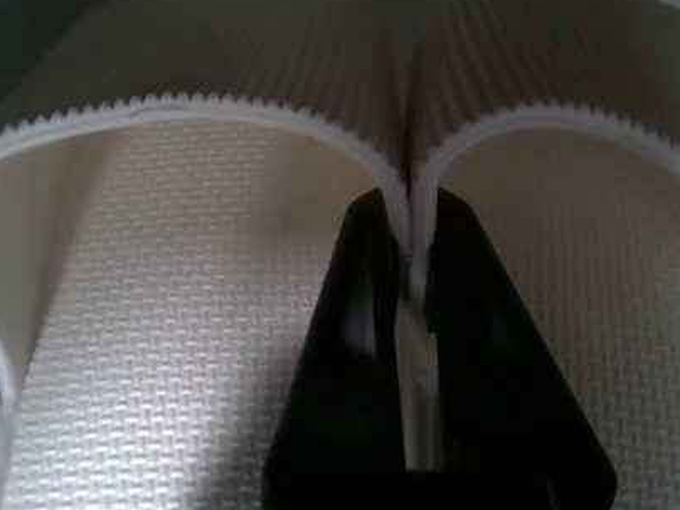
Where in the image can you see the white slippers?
(170, 339)

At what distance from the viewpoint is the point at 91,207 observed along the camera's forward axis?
0.818 ft

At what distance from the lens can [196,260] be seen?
24.3 centimetres

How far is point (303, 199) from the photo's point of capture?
24.1cm

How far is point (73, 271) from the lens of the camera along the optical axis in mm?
244

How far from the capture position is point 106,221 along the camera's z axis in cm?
25.1

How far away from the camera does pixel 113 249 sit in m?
0.25
